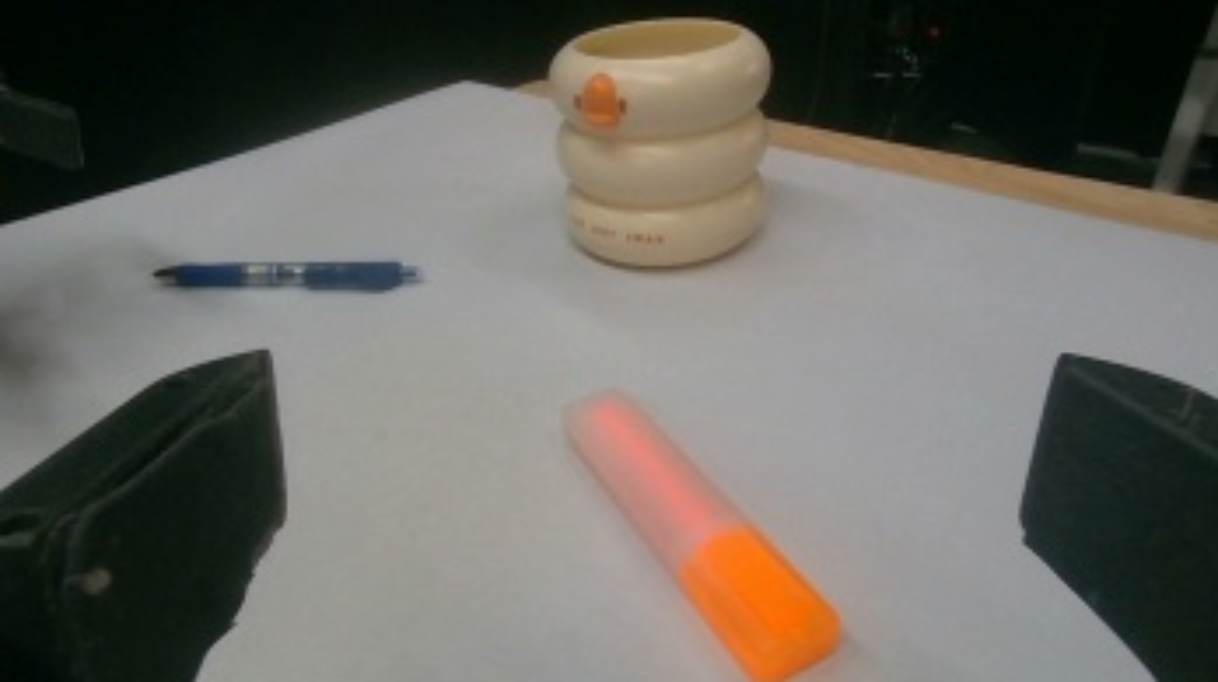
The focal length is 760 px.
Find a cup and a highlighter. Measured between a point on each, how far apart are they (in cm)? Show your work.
Cup: at (659, 82), depth ≈ 31.8 cm
Highlighter: at (771, 620), depth ≈ 18.4 cm
Gap across the image ≈ 17.6 cm
Depth gap = 31.8 − 18.4 = 13.4 cm
Total distance = √(gap across the image² + depth gap²) = √(17.6² + 13.4²) = 22.1 cm
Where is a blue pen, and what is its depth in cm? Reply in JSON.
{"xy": [376, 278], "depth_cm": 37.8}
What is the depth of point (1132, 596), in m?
0.074
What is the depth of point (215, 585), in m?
0.074
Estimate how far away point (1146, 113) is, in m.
1.458
